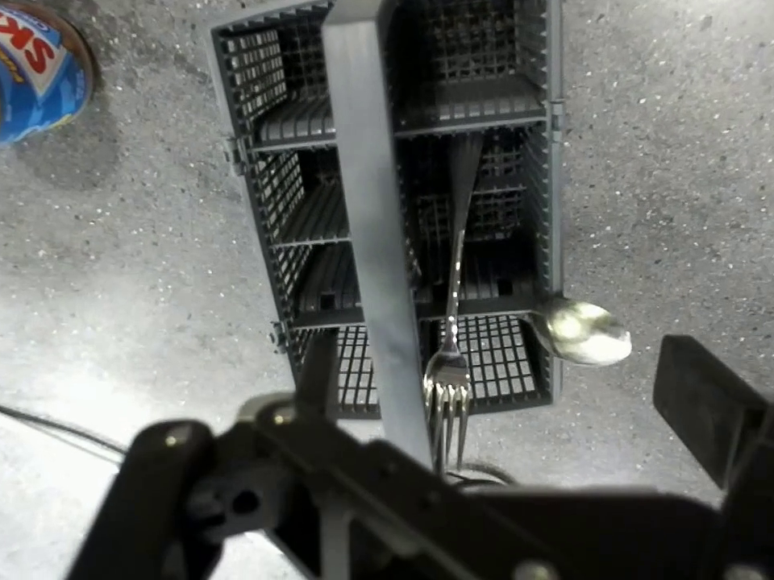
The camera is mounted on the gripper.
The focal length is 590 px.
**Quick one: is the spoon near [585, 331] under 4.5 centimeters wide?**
Yep

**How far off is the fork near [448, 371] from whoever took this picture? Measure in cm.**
29.3

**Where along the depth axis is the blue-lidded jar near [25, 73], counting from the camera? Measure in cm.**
31.7

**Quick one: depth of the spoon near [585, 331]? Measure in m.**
0.281

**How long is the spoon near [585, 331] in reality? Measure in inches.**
2.2

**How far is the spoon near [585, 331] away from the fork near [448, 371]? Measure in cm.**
6.8

